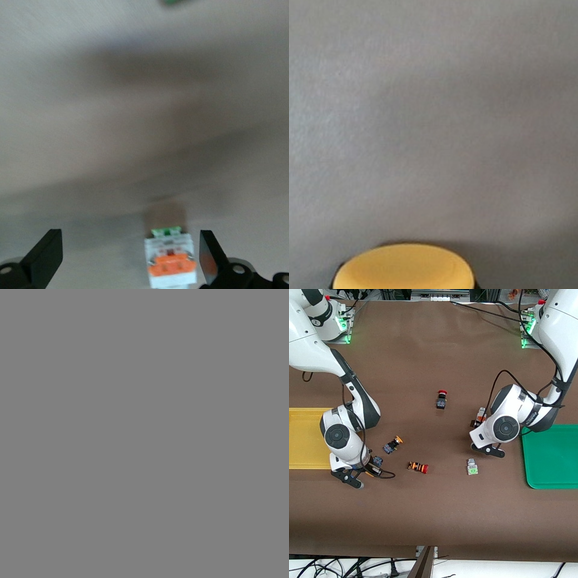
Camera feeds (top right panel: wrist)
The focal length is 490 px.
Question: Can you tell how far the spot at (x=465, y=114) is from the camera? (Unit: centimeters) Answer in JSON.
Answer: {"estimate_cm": 15.2}

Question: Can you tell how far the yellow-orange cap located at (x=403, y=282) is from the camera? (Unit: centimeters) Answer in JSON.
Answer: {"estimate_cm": 12.6}

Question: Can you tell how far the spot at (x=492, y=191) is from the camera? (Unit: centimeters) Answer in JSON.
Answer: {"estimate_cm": 15.3}

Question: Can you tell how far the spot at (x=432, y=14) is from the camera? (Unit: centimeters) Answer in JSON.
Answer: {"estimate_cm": 15.0}

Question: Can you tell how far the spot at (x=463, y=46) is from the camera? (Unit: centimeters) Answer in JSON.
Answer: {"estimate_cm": 15.0}

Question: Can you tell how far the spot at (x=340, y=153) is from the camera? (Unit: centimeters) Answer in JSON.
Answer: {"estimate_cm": 15.8}

